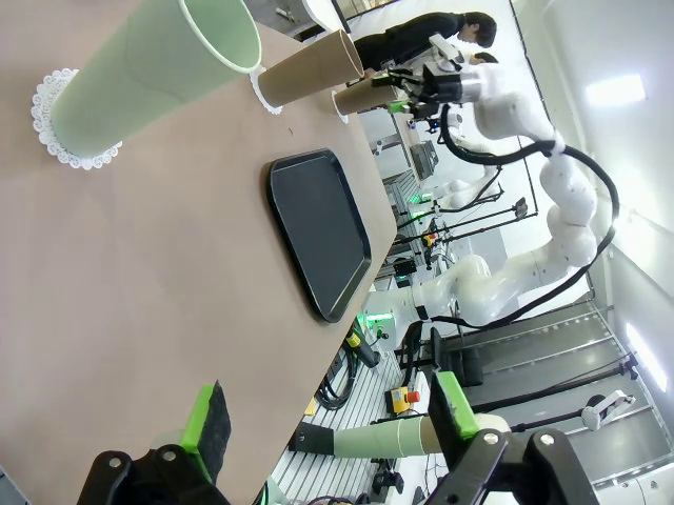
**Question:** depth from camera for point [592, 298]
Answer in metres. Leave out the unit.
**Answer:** 3.80

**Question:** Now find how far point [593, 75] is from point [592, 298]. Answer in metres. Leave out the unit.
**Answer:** 2.53

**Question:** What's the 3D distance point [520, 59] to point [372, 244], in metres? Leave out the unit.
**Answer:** 3.18

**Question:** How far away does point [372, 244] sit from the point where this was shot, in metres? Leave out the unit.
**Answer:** 1.02

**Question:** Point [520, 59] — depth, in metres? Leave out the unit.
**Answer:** 2.96

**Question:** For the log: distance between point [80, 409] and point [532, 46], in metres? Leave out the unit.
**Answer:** 4.55

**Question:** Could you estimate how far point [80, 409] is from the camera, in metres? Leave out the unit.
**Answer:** 0.20

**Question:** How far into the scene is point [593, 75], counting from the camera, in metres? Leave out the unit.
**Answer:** 2.82

